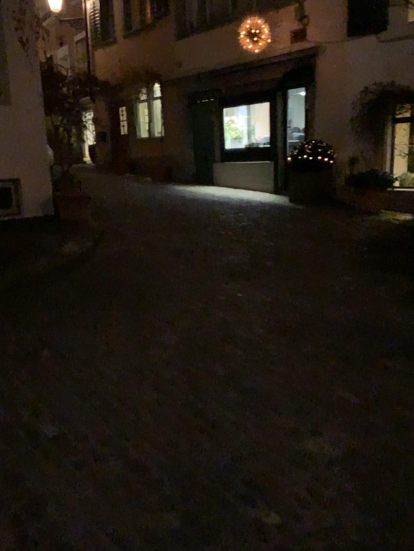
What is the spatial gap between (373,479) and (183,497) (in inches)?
30.5

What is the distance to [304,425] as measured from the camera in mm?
2614

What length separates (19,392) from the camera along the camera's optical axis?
298 cm

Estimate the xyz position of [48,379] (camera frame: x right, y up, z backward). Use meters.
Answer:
(-0.92, -0.60, -3.14)

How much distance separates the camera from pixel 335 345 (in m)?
3.62

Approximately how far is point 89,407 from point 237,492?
3.35ft

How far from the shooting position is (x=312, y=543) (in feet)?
6.04

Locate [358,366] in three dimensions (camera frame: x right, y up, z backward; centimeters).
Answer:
(92, -55, -330)

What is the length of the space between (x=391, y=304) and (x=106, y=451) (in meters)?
2.93

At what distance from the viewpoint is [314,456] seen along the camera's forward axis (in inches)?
92.8

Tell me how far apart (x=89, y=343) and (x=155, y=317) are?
0.67 meters

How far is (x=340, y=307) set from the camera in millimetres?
4425

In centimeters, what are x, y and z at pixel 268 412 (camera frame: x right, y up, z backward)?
(31, -69, -274)

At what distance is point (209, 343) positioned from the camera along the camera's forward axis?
3.67 meters

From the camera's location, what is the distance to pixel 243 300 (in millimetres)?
4623

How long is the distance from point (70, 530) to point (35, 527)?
0.13m

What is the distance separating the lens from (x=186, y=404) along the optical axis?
111 inches
